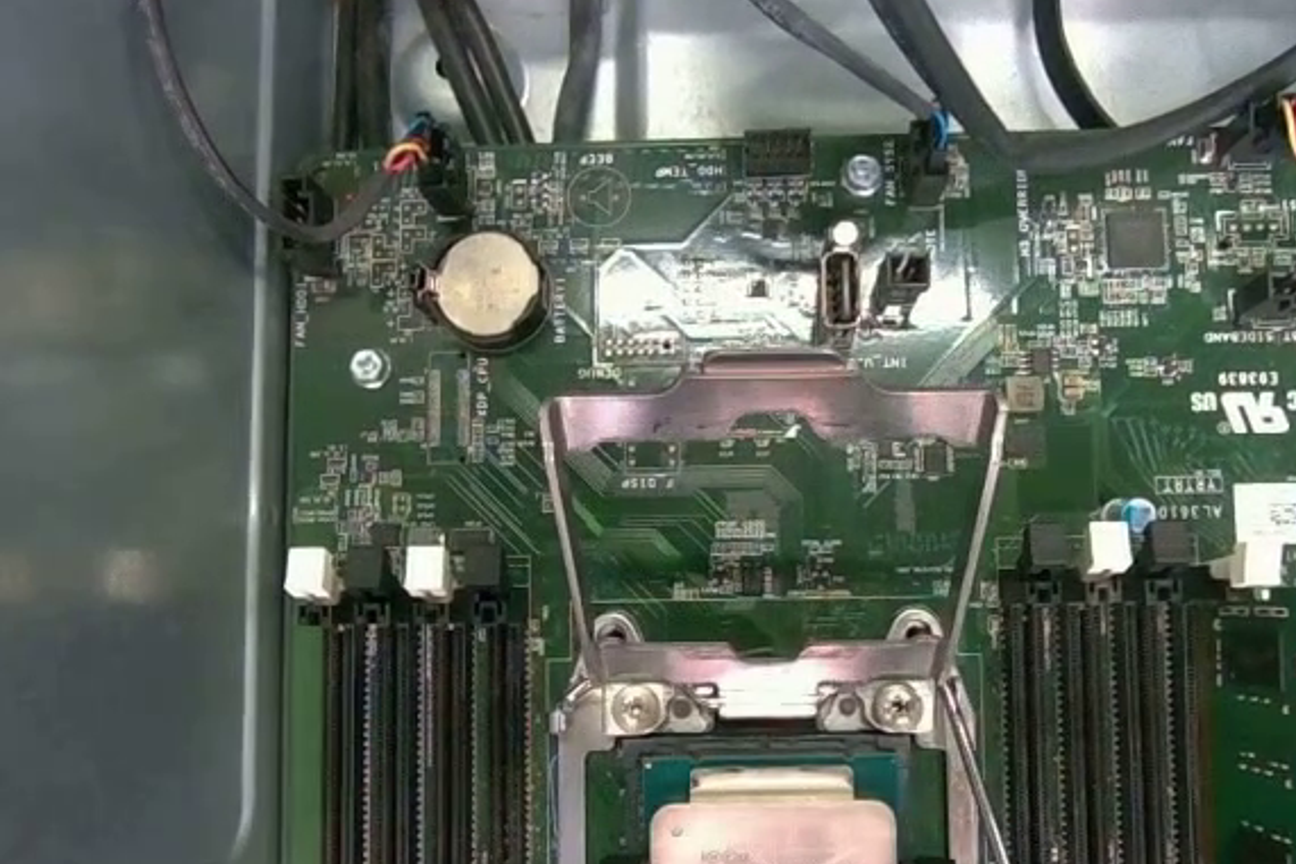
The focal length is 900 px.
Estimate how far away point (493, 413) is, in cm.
17.0
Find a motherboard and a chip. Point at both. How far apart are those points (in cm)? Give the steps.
Motherboard: pixel (1097, 436), depth ~ 16.7 cm
Chip: pixel (1138, 243), depth ~ 17.0 cm
Offset in the image plane ~ 3.8 cm
Depth offset = 17.0 - 16.7 = 0.3 cm
Total distance = sqrt(offset in the image plane**2 + depth offset**2) = sqrt(3.8**2 + 0.3**2) = 3.8 cm
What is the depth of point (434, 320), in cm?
17.1
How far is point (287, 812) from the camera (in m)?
0.164
